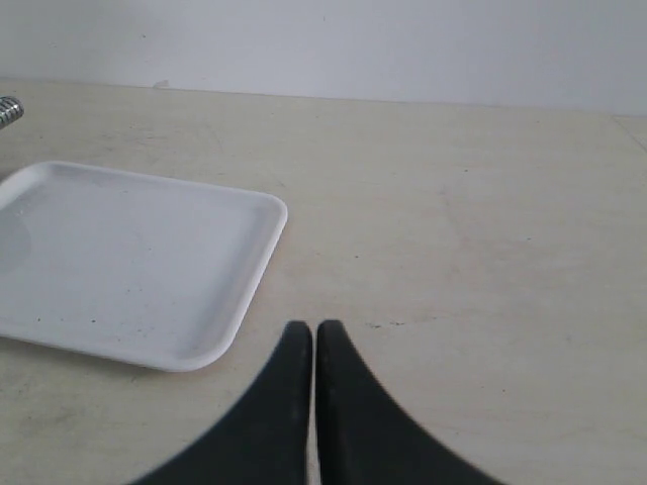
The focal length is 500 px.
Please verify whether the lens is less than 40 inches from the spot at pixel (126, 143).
yes
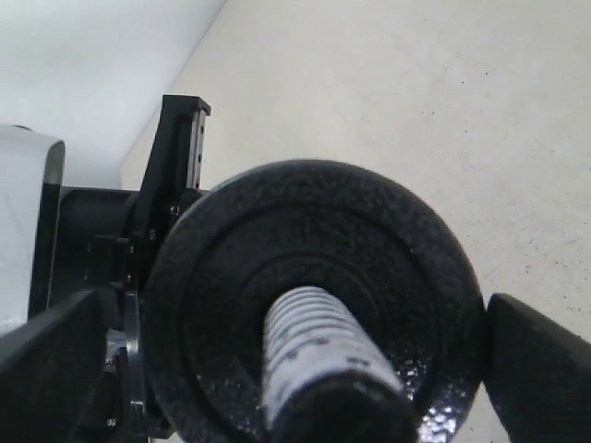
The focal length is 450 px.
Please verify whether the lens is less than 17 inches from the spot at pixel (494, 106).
yes
